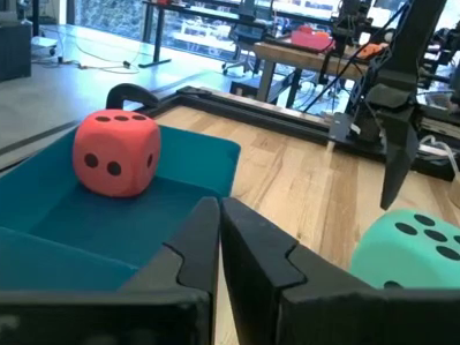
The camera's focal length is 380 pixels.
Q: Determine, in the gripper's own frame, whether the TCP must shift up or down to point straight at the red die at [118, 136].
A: down
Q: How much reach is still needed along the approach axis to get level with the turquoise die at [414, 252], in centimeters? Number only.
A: 14.1
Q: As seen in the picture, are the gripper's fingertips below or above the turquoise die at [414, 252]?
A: above
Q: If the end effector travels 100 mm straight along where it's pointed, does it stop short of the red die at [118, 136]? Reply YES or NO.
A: YES
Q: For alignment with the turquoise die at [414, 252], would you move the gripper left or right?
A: right
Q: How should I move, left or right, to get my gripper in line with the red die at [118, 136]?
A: left
